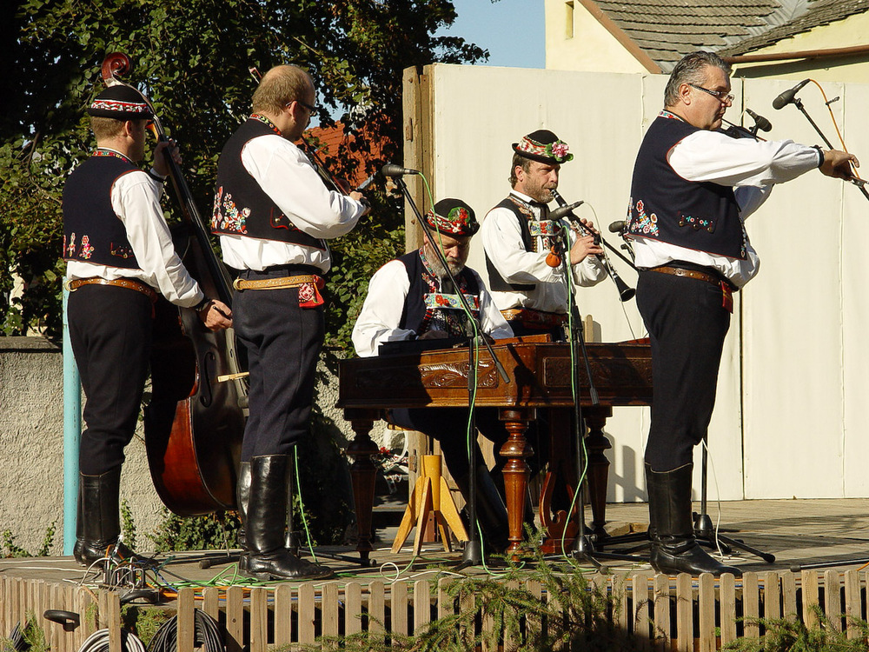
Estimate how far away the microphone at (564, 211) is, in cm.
843.7
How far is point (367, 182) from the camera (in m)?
8.13
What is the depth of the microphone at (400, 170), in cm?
828.1
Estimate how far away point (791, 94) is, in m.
8.55
